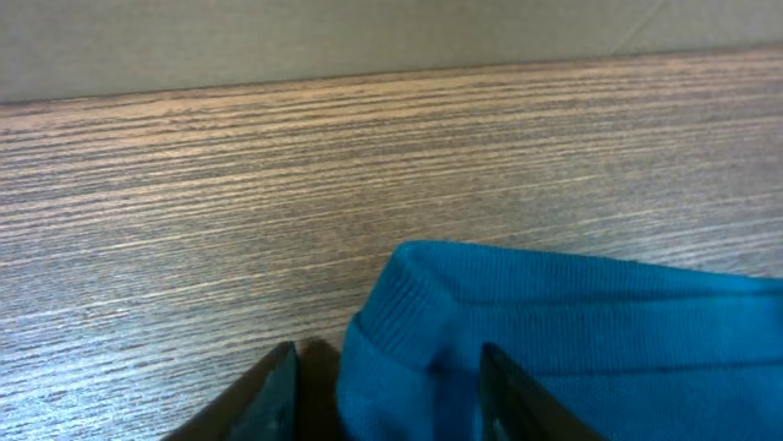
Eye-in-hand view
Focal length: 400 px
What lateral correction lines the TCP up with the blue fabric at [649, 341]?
Estimate: 0.070 meters to the right.
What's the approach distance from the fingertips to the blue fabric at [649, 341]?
Roughly 0.010 meters ahead of the tips.
